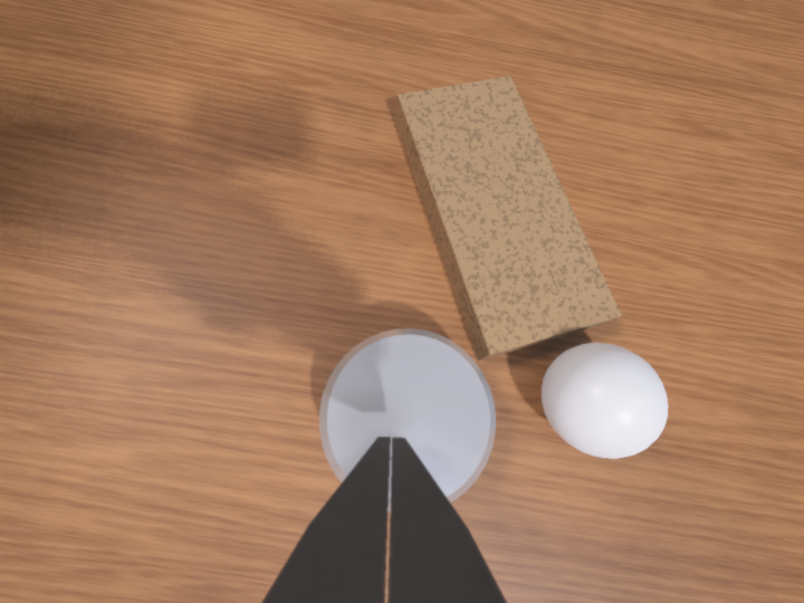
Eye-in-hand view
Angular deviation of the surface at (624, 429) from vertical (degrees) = 56
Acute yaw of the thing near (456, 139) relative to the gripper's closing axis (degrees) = 72
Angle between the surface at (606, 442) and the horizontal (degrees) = 55
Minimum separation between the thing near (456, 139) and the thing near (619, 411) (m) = 0.009
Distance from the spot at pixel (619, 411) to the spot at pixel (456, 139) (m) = 0.178
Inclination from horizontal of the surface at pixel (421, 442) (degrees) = 0
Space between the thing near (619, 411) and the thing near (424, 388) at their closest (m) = 0.028
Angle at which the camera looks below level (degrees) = 72
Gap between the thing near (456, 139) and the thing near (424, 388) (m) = 0.011
